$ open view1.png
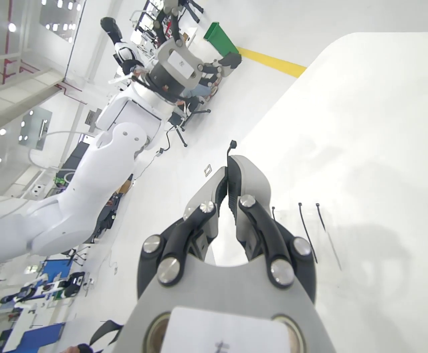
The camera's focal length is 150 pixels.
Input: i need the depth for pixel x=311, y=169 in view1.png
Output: Roughly 1.0 ft
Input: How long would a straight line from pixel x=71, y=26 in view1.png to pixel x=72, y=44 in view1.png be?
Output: Roughly 1.7 ft
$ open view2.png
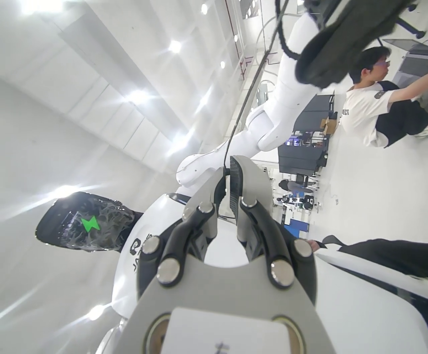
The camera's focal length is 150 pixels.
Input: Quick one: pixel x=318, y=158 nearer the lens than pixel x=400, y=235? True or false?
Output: False
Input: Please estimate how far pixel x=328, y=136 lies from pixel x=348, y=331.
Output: Roughly 15.7 ft
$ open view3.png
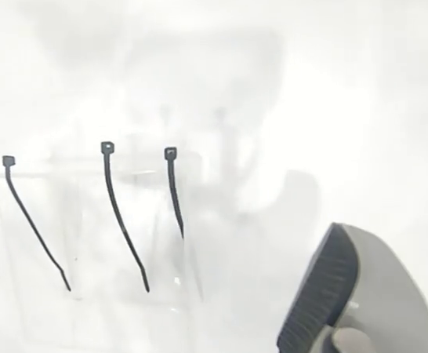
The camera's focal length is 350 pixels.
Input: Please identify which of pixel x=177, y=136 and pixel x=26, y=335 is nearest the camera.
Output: Pixel x=177, y=136
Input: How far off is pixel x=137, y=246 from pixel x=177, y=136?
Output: Roughly 0.2 ft
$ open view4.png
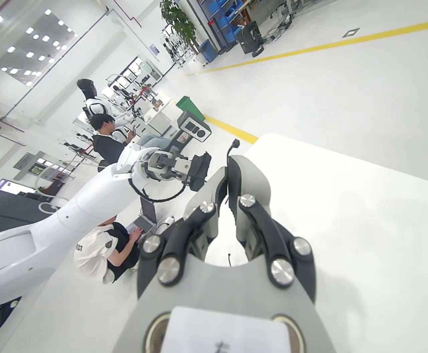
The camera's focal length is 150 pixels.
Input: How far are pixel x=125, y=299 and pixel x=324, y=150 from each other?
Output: Roughly 6.9 ft
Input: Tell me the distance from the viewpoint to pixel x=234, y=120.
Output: Roughly 7.0 ft
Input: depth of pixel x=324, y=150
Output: Roughly 1.3 ft
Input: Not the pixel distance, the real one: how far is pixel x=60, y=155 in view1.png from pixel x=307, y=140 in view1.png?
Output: Roughly 24.9 ft
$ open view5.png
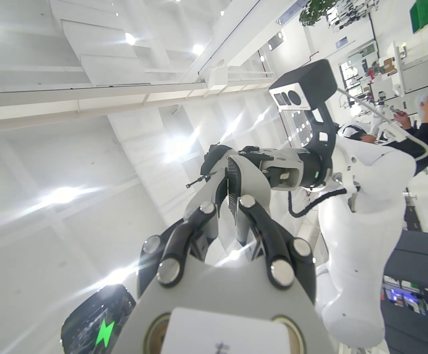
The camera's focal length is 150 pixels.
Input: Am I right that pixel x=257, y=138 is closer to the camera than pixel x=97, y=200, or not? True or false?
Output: False
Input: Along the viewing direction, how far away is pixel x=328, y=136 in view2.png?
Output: Roughly 13.4 ft
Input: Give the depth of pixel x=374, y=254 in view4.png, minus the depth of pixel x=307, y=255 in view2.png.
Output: 0.6 ft
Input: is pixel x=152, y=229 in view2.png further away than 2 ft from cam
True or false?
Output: False
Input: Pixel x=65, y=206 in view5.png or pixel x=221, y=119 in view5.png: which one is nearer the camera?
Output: Pixel x=65, y=206 in view5.png
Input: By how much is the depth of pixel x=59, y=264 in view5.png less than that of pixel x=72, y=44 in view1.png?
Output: 6.1 ft
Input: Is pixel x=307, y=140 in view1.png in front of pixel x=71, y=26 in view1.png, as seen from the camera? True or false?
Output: True
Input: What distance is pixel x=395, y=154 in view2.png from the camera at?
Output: Roughly 5.0 ft
